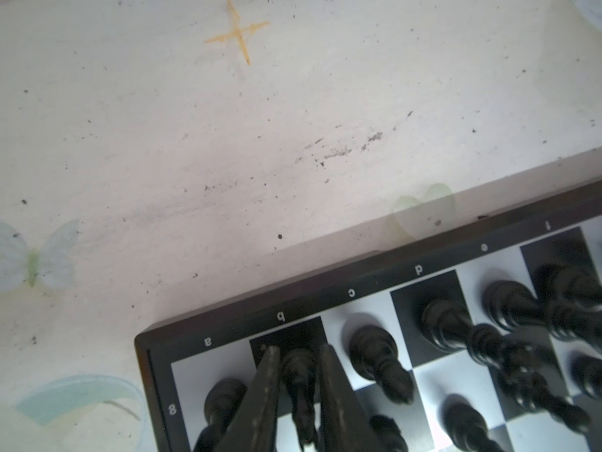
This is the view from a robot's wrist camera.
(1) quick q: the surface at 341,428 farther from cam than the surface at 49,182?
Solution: No
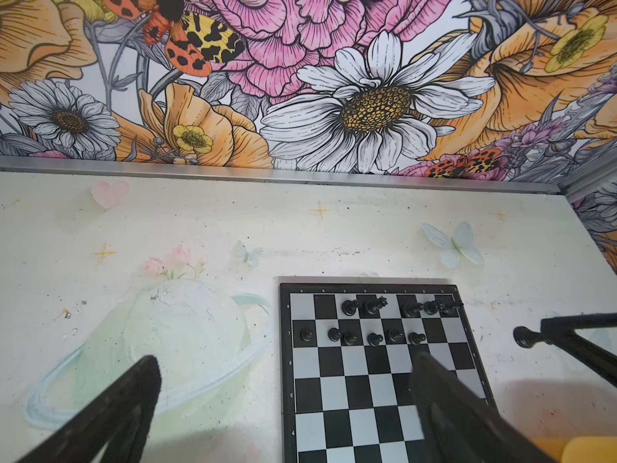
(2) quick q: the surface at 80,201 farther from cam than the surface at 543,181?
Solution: No
